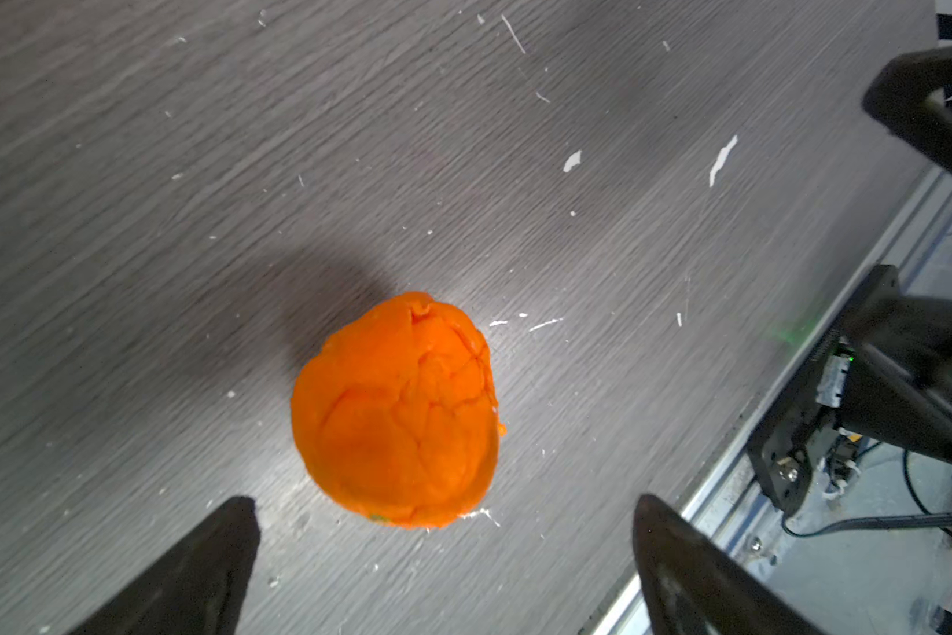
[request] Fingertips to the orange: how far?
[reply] 3 cm
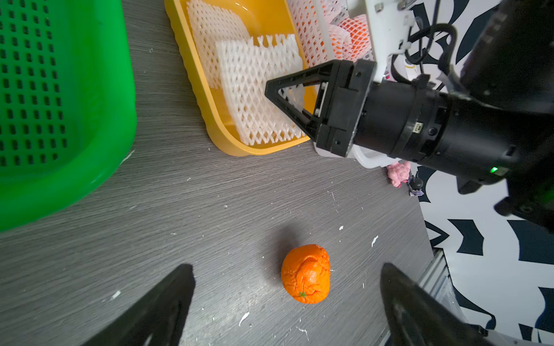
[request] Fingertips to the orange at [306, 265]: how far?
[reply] 15 cm
